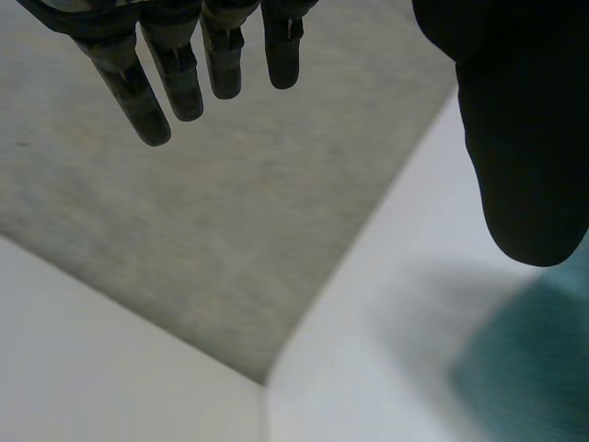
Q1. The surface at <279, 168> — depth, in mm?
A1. about 527 millimetres

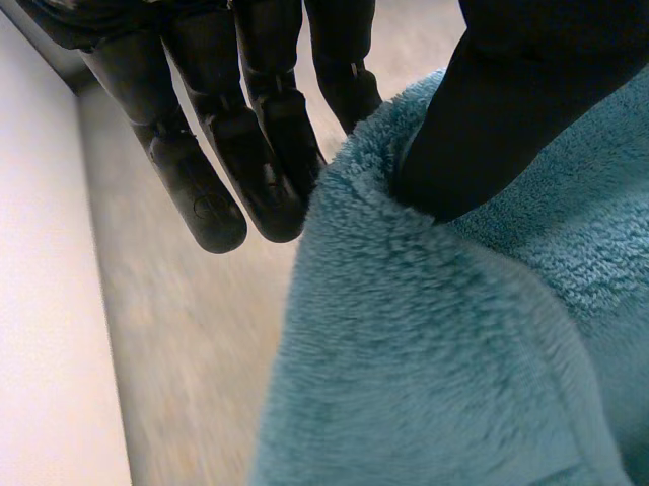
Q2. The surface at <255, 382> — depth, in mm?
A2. about 600 millimetres

